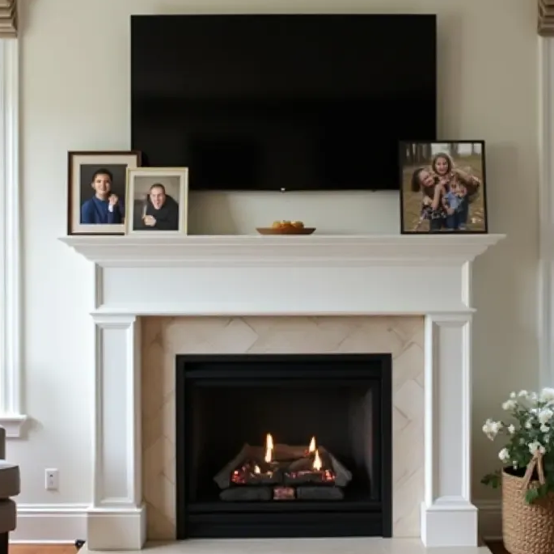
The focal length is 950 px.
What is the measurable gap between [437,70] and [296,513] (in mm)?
1991

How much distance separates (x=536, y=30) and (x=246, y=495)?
92.8 inches

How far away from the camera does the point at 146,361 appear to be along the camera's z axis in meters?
4.00

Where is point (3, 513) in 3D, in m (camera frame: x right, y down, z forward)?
(-1.02, 0.88, 3.52)

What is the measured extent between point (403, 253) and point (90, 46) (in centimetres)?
161

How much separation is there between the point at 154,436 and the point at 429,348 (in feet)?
3.97

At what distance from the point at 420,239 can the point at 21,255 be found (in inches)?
67.4

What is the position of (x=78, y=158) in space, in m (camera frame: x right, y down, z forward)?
(-0.84, -0.50, 4.01)

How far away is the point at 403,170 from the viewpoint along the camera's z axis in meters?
3.94

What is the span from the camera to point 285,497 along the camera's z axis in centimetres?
404

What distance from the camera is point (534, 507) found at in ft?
12.4

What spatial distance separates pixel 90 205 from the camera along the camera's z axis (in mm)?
3986

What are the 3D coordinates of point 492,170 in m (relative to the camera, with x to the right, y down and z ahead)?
(0.93, -0.46, 4.09)

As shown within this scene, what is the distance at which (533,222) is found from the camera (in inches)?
162

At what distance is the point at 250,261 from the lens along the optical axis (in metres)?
3.86

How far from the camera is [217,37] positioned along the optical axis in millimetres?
3996

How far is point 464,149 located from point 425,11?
63cm

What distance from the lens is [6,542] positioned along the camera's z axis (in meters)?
3.59
